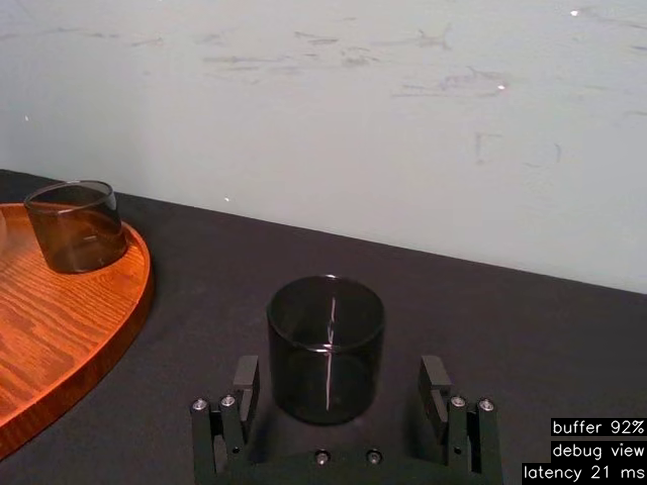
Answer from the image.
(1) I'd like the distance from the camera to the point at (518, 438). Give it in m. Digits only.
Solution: 0.216
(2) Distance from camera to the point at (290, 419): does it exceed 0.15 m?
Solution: Yes.
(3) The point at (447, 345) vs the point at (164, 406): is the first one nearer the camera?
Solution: No.
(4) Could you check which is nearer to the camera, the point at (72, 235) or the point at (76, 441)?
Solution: point at (76, 441)
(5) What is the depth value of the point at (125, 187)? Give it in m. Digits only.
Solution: 0.502
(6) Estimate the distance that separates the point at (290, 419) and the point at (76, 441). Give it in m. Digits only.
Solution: 0.114
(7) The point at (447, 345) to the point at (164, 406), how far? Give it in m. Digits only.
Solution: 0.188
